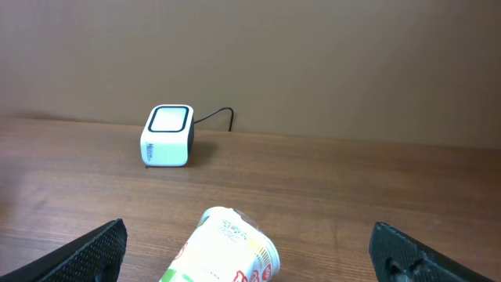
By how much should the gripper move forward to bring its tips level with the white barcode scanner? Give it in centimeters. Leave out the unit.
36.8
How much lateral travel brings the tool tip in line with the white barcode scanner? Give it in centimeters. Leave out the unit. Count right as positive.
-15.4
